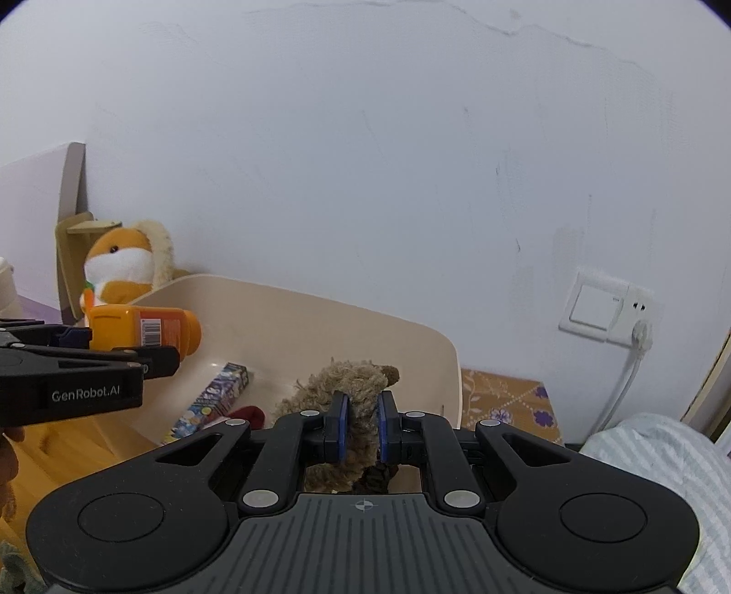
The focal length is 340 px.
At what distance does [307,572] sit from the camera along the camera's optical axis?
39 mm

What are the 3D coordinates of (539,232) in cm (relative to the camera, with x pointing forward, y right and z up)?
(36.2, 20.9, 10.5)

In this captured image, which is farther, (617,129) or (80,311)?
(80,311)

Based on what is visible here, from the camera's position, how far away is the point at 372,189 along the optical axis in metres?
0.376

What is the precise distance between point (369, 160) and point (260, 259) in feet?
0.642

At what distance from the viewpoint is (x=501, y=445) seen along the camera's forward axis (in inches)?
3.00

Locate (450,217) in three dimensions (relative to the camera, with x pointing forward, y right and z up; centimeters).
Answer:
(37.6, 9.9, 12.0)

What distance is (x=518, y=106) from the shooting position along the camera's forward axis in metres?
0.298

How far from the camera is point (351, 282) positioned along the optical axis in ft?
1.426

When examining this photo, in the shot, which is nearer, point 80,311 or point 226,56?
point 226,56

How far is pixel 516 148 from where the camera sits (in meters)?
0.322

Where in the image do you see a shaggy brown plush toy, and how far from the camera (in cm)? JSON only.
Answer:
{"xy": [352, 384], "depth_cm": 13.9}

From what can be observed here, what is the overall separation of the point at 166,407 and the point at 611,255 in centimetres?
56.8

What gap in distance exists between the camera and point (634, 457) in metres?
0.301

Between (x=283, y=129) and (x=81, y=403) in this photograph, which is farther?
(x=283, y=129)

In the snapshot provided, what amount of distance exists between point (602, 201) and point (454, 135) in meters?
0.201

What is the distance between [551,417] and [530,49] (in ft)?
1.491

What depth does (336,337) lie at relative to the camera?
33.8 cm
